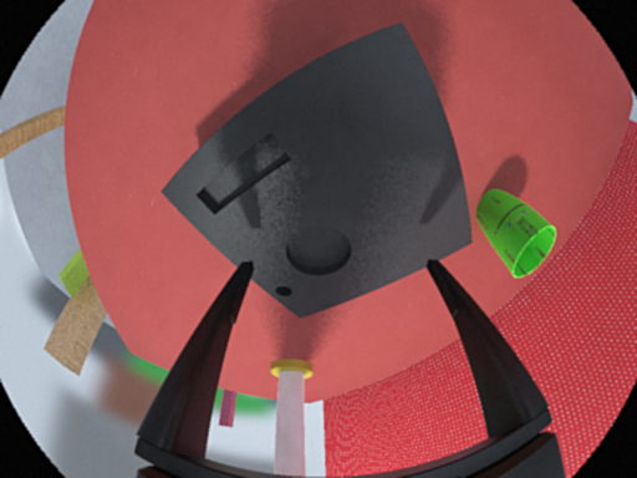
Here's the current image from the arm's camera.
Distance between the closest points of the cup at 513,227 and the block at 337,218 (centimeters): 4.4
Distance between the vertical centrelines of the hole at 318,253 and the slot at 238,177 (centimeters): 6.4
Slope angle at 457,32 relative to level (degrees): 0
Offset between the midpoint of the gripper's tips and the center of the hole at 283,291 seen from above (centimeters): 6.1
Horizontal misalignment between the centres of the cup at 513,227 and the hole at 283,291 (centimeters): 21.3
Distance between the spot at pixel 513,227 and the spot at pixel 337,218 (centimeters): 14.8
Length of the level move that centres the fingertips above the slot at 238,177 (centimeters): 6.4
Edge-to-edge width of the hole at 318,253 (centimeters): 4.0
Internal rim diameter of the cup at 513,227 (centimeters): 5.5
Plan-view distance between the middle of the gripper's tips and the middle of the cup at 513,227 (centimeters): 17.3
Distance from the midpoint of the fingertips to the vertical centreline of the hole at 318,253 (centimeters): 1.7
